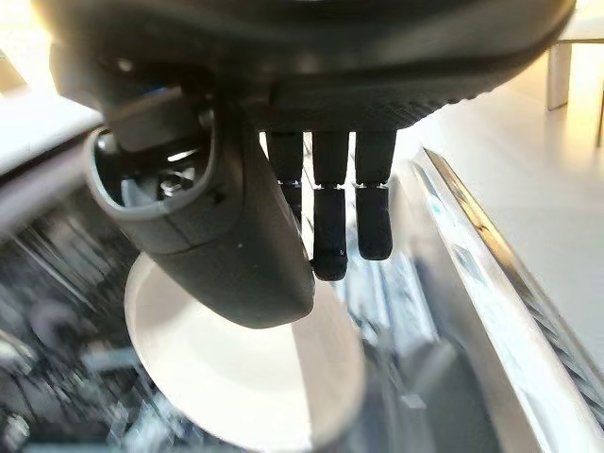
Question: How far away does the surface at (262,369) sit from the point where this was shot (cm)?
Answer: 26.9 centimetres

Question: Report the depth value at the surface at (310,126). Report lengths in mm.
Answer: 81 millimetres

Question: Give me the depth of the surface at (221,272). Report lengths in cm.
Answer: 6.6 centimetres

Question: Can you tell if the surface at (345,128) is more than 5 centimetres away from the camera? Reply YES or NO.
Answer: YES

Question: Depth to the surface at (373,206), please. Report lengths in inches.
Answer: 5.4 inches

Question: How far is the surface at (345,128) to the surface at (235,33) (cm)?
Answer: 4.8 centimetres

